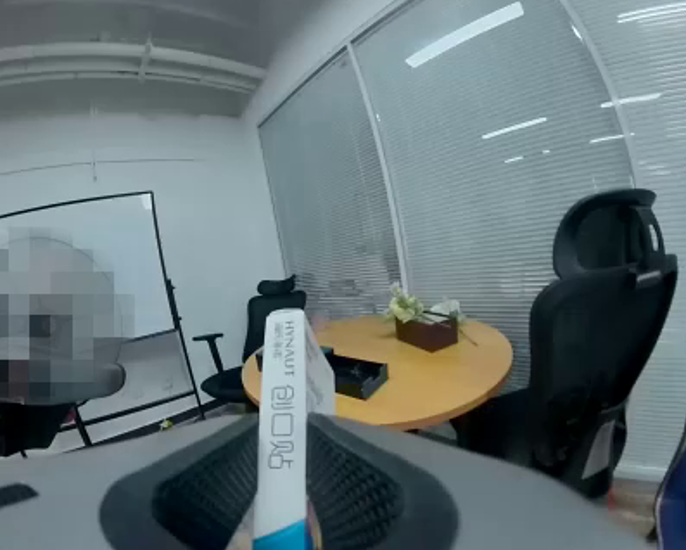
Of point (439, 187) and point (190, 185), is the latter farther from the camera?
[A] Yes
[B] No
[A]

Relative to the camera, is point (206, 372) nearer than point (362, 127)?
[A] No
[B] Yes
[A]

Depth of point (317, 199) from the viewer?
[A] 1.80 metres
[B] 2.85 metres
[A]

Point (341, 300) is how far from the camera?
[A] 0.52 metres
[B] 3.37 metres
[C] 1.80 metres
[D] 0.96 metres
[C]

